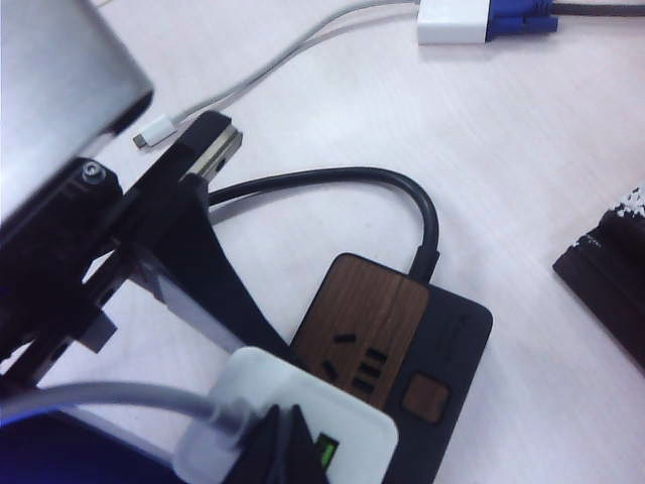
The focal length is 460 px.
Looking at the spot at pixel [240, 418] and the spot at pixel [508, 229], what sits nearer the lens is the spot at pixel [240, 418].
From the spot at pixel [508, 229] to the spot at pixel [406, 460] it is 11.0 centimeters.
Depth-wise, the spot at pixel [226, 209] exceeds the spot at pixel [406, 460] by 8.4 centimeters.
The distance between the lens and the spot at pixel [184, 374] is 21.8 centimeters.
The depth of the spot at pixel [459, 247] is 21.0 centimeters.
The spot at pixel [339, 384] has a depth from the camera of 17.1 centimeters.
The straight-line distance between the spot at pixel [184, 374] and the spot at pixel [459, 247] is 14.2 centimeters.
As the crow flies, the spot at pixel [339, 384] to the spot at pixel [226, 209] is 11.6 centimeters.
